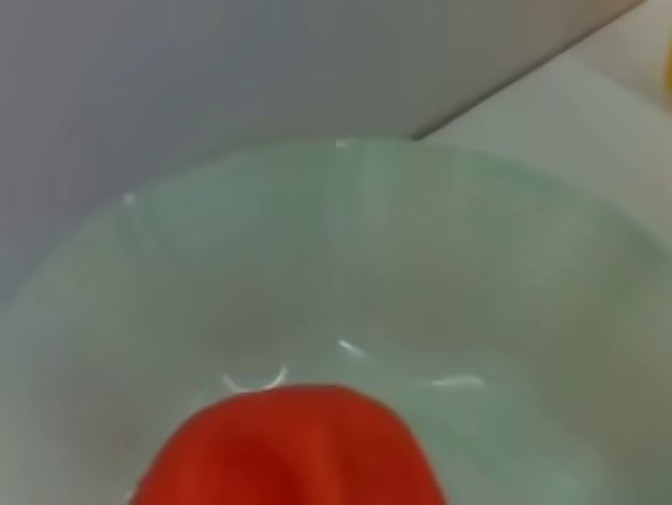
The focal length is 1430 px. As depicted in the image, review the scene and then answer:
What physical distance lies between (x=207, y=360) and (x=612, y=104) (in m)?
0.199

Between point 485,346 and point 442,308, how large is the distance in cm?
1.7

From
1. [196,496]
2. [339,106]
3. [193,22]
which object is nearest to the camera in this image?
[196,496]

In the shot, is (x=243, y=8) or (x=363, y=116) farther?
(x=363, y=116)

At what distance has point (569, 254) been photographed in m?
0.418

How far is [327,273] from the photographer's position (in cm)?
43.1

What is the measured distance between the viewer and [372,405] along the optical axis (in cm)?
36.6

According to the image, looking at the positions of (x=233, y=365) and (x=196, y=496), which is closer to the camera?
(x=196, y=496)

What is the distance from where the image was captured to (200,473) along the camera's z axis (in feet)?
1.133

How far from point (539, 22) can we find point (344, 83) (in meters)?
0.105

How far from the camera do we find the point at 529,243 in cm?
42.3

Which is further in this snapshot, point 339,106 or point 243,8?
point 339,106

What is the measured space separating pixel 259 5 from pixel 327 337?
10.3 centimetres

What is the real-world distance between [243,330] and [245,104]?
2.66 inches

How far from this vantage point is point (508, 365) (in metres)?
0.431

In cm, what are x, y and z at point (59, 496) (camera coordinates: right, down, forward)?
(-7.0, 6.2, 37.5)

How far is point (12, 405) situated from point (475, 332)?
0.456 feet

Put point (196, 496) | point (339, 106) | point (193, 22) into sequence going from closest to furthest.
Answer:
point (196, 496) < point (193, 22) < point (339, 106)

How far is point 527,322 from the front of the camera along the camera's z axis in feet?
1.397

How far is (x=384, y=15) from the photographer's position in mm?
454

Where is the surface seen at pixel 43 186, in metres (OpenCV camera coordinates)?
(-0.079, -0.018, 0.391)

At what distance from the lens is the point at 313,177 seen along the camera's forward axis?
423mm

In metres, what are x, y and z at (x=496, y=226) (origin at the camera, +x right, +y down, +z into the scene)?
(0.048, -0.008, 0.425)
